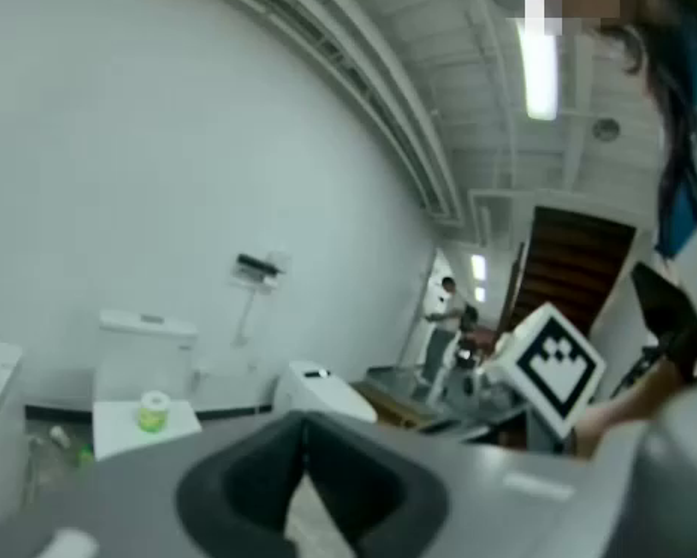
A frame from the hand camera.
Which sits further from the lens, the spot at <218, 204> or the spot at <439, 258>? Use a full sentence.
Of the spot at <439, 258> and the spot at <218, 204>, the one sitting further away is the spot at <439, 258>.

How far off is the spot at <424, 196> from whoever took this picture? Use a full sentence.
The z-distance from the camera to the spot at <424, 196> is 2.75 m.

Which object has the greater depth, the spot at <116, 209> or the spot at <235, 401>? Use a full sentence.
Looking at the spot at <116, 209> and the spot at <235, 401>, the one further back is the spot at <235, 401>.

